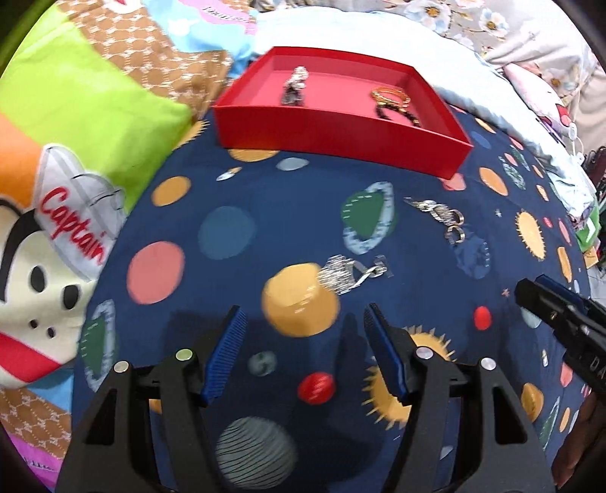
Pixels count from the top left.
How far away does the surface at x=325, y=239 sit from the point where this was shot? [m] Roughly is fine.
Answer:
0.16 m
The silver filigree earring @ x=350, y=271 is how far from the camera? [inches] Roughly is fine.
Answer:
6 in
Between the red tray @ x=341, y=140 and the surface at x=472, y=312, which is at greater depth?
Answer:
The red tray @ x=341, y=140
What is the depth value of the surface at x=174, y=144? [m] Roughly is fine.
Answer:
0.21 m
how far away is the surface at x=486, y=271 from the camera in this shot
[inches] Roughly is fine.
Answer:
6 in
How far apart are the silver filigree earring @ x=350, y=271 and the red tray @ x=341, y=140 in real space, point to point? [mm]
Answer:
115 mm
